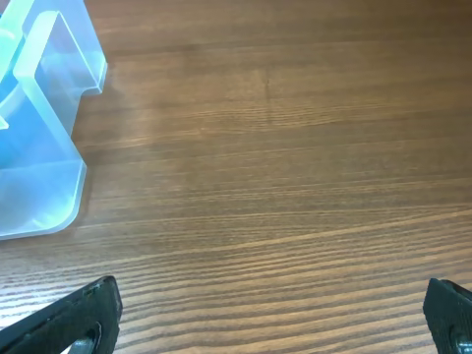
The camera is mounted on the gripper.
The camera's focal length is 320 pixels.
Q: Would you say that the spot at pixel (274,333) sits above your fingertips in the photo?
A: no
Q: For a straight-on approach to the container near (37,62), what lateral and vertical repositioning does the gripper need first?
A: left 17.9 cm / up 5.1 cm
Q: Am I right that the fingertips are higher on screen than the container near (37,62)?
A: no
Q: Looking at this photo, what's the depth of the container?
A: 23.2 cm
